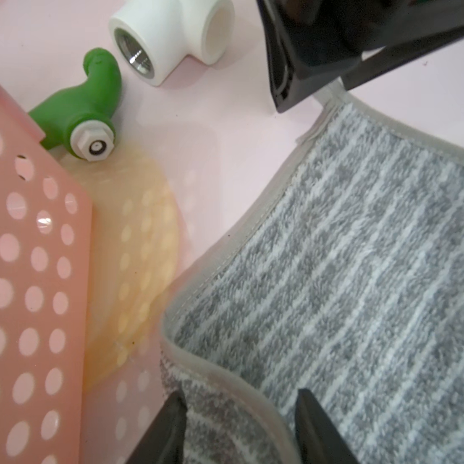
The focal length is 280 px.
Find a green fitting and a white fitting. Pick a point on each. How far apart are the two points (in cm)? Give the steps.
Green fitting: pixel (74, 116), depth ≈ 14.6 cm
White fitting: pixel (160, 30), depth ≈ 15.3 cm
Gap across the image ≈ 6.3 cm
Depth gap = 15.3 - 14.6 = 0.7 cm
Distance = √(gap across the image² + depth gap²) = √(6.3² + 0.7²) = 6.3 cm
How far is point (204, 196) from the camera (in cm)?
15.6
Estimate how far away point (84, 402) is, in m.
0.13
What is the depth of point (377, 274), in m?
0.14
